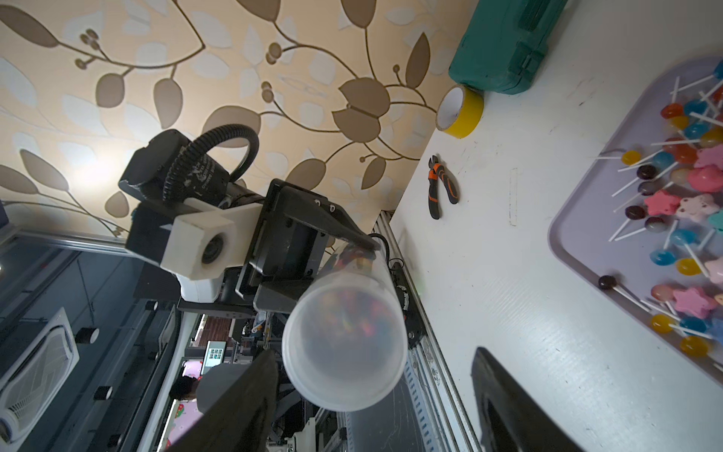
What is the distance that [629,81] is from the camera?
0.922 feet

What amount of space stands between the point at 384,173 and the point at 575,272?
539 millimetres

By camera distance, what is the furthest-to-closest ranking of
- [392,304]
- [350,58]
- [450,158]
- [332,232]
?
1. [350,58]
2. [450,158]
3. [332,232]
4. [392,304]

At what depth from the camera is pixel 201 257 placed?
142 mm

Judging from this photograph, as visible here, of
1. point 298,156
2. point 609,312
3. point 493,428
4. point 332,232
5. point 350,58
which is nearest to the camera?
point 493,428

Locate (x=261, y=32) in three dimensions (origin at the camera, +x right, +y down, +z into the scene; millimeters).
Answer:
(-225, -371, 534)

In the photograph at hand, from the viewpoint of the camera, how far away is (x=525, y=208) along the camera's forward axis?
14.51 inches

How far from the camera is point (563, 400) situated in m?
0.289

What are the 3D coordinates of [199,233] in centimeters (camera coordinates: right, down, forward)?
(-9.1, 0.6, 13.7)

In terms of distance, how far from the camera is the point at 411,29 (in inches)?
22.64

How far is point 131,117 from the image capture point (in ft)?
1.905

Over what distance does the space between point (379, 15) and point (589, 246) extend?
0.564 meters

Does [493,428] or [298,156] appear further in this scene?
[298,156]

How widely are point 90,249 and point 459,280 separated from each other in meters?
1.008

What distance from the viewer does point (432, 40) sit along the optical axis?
594 millimetres

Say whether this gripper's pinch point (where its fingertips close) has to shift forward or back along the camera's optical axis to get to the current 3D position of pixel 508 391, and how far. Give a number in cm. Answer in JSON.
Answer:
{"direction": "back", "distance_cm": 2.2}

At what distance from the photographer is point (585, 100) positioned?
31.9 centimetres

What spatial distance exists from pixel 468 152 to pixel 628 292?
0.318 m

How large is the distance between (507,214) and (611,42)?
0.739ft

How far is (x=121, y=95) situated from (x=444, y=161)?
0.723 m

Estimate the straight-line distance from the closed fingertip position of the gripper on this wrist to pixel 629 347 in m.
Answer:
0.304

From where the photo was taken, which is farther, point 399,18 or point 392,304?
point 399,18

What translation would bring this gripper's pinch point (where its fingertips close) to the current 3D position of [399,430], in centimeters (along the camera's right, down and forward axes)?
(6.8, 37.1, 45.1)

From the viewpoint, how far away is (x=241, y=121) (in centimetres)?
62.1

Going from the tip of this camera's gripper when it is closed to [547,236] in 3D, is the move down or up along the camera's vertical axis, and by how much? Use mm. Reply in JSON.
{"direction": "up", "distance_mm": 32}

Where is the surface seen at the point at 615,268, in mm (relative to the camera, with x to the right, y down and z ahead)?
(259, 47, 264)

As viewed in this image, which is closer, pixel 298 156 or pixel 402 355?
pixel 402 355
